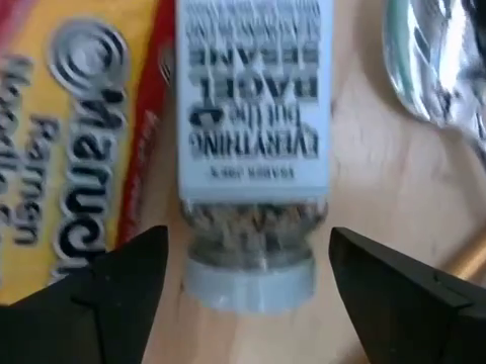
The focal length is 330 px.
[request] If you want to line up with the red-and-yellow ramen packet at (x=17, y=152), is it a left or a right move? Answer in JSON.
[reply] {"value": "left"}
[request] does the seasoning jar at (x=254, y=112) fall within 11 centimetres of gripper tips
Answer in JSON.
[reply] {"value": true}
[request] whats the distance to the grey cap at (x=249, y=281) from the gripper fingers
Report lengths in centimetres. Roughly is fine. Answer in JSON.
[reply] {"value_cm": 2}
